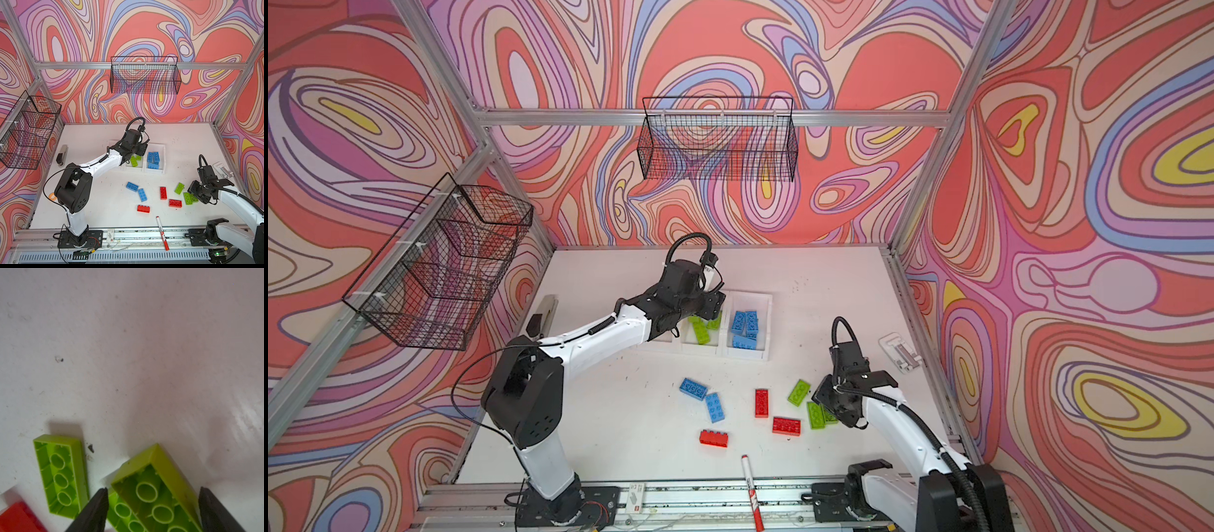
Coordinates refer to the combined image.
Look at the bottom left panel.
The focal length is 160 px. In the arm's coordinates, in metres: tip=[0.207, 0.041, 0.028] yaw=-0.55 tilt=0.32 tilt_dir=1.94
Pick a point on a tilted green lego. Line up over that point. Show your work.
Tilted green lego: pixel (159, 499)
Where the gripper would land: (149, 496)
Gap right in the image ≈ 0.006 m
Gap up in the image ≈ 0.000 m
Image right, in the arm's axes = (cos(yaw), sin(yaw)) = (cos(-0.55), sin(-0.55)) = (0.853, -0.523)
Image up, in the arm's axes = (-sin(yaw), cos(yaw)) = (0.523, 0.853)
Move = gap right · image right + gap up · image up = 0.006 · (0.853, -0.523) + 0.000 · (0.523, 0.853) = (0.005, -0.003) m
Goal = tip + move = (0.207, 0.041) + (0.005, -0.003) = (0.212, 0.038) m
Length of the move = √(0.005² + (-0.003)²) = 0.006 m
Lined up already (within 0.02 m)? 0.006 < 0.02, so yes
